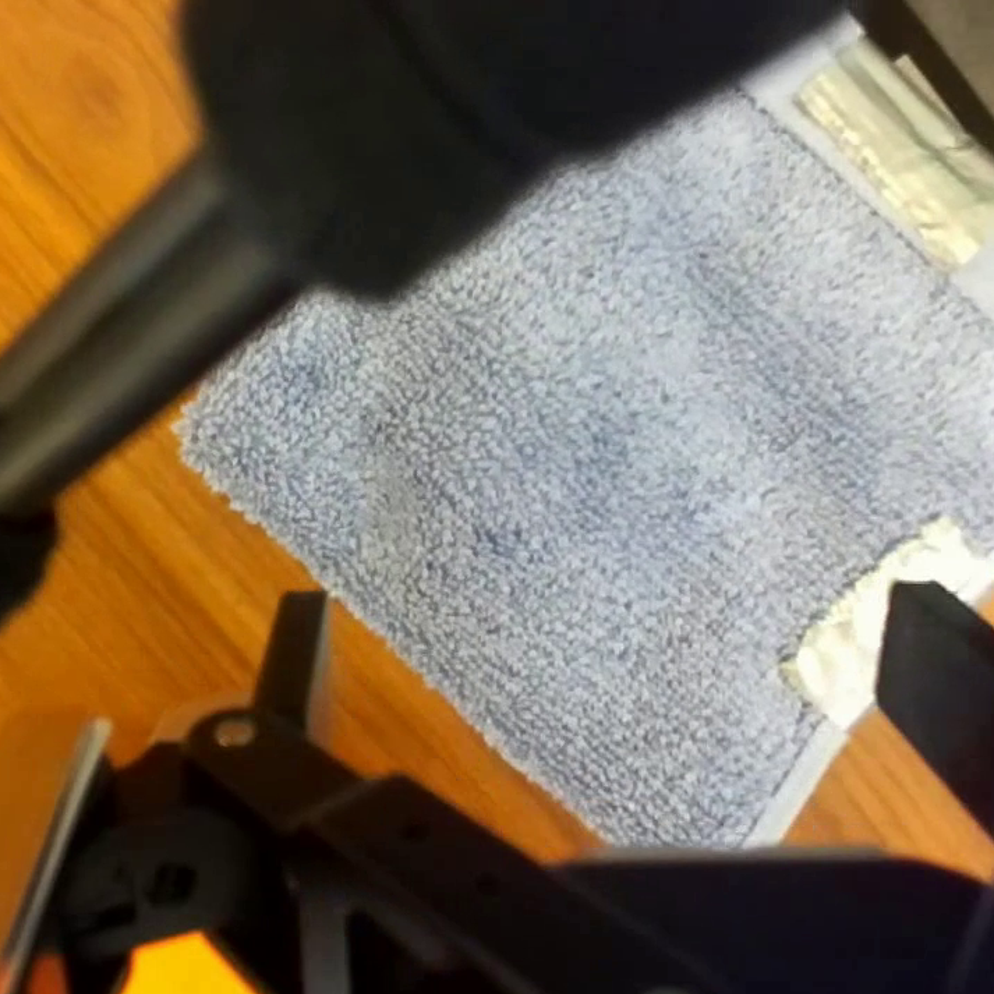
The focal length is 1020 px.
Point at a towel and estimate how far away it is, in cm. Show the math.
Position in the image: (604, 455)
Edges: (423, 674), (896, 211)
Size in pixels = sqrt((896 - 423)^2 + (674 - 211)^2) = 662 px
True size ≈ 15.1 cm
Depth = focal length * true size / size in pixels = 1020 * 15.1 / 662 = 23.3 cm
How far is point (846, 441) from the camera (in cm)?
23.4
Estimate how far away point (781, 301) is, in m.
0.23
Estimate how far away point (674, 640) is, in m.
0.24
